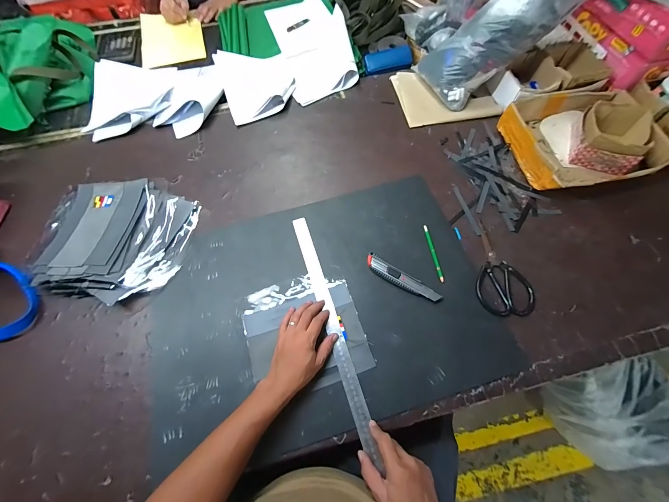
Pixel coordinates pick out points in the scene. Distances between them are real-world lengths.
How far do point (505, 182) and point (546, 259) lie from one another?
8.75 inches

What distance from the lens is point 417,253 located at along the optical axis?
2.003 feet

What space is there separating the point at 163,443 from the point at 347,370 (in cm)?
33.7

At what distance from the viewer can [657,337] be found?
51.9cm

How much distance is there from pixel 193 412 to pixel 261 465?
0.498ft

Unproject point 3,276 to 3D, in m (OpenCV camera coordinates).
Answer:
(-0.769, 0.060, 0.652)

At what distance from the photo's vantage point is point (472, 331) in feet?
1.787

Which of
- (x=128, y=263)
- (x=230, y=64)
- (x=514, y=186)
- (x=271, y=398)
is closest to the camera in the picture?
(x=271, y=398)

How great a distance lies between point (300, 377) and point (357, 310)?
0.546ft

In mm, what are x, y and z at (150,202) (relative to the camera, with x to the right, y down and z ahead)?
(-442, -117, 672)

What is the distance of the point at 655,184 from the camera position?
25.86 inches

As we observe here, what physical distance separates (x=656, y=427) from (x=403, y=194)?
4.045ft

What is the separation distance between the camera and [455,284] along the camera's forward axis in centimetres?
58.0

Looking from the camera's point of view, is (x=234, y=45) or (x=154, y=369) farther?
(x=234, y=45)

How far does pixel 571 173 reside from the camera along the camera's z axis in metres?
0.695

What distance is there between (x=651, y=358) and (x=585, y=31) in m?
1.238

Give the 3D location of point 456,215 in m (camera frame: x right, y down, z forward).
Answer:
(0.288, -0.082, 0.660)

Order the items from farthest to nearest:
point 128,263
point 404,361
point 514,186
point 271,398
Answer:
point 514,186 → point 128,263 → point 404,361 → point 271,398

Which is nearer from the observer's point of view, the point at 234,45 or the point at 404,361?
the point at 404,361

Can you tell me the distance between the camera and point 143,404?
51.3 centimetres

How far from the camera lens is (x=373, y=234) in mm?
634

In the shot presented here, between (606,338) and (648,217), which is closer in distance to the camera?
(606,338)

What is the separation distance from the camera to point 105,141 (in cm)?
79.7
